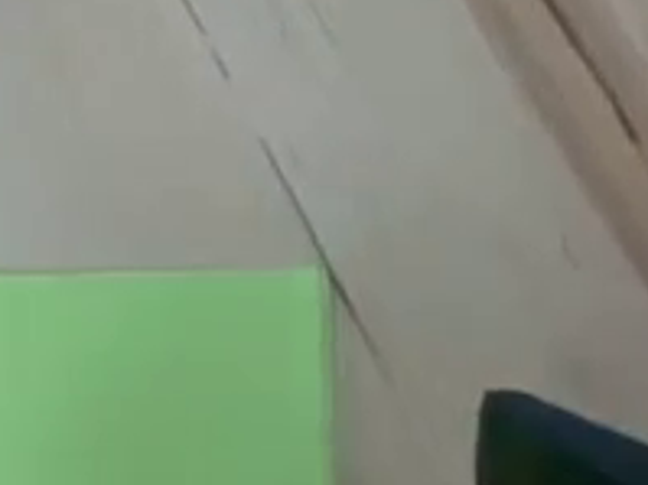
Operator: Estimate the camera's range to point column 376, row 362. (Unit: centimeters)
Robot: Looks like 13.5 centimeters.
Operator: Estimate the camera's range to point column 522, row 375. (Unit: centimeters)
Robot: Looks like 13.3 centimeters.
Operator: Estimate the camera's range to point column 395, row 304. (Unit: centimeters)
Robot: Looks like 13.5 centimeters.
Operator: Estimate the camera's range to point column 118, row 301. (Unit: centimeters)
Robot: Looks like 13.5 centimeters.
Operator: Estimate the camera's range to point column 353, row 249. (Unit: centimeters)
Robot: Looks like 13.6 centimeters.
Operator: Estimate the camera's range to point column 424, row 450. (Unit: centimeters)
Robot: Looks like 13.3 centimeters.
